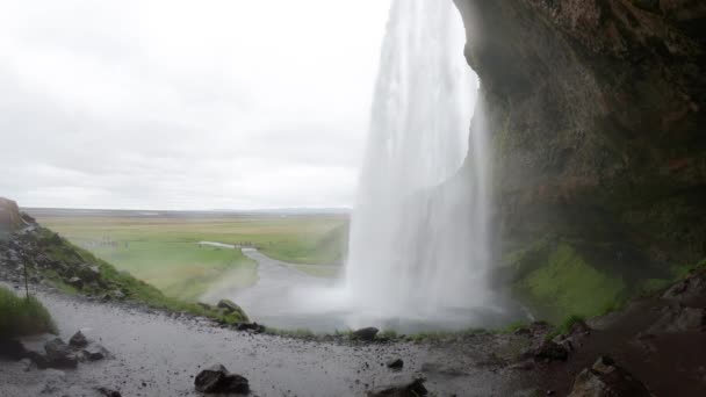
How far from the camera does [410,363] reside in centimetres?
1341

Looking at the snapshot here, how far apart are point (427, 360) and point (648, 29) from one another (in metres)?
13.4

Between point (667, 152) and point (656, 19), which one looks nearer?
point (656, 19)

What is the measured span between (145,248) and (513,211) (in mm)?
55389

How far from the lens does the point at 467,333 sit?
17.2 metres

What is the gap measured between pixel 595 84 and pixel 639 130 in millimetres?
2853

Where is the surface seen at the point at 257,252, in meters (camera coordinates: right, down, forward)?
(-16.73, 9.43, 72.88)

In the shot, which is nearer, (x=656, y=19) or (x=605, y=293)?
(x=656, y=19)

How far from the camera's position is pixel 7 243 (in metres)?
25.1

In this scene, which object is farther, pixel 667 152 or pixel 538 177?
pixel 538 177

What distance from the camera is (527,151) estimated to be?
3088 cm

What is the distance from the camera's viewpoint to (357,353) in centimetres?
1470

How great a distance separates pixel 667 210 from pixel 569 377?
1577cm

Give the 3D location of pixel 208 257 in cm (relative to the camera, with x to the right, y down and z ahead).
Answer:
(-1999, 811, 5772)

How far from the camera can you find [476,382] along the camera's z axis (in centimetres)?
1136

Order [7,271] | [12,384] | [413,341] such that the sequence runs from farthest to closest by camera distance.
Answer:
[7,271]
[413,341]
[12,384]

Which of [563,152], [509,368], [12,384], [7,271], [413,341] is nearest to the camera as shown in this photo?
[12,384]

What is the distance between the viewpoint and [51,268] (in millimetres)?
24203

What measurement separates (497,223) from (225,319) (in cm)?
2512

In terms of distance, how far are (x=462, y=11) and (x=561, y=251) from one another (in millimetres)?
18542

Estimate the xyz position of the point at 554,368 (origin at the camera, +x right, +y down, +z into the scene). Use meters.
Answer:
(5.42, 4.57, 11.22)

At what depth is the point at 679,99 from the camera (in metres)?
16.2

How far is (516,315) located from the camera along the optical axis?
2600 cm
